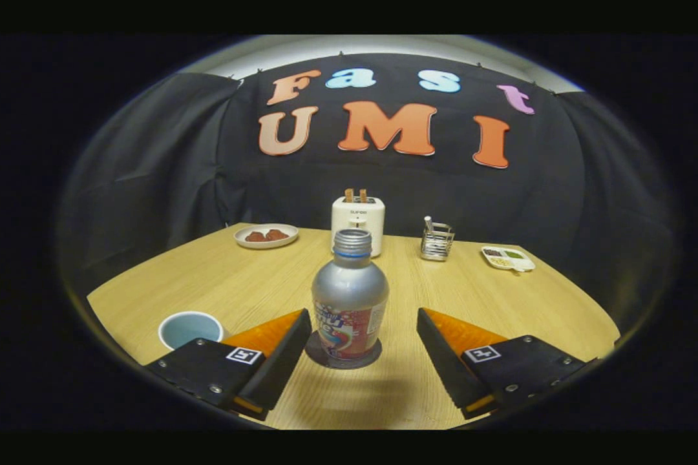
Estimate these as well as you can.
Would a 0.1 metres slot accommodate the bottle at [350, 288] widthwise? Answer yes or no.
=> Yes.
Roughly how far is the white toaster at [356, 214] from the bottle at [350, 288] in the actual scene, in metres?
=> 0.404 metres.
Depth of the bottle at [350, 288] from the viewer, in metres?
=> 0.157 metres.
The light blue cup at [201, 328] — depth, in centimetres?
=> 14.4 centimetres.
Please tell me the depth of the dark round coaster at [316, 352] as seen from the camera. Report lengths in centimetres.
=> 20.9 centimetres.
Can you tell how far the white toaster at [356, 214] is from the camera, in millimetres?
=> 545 millimetres.
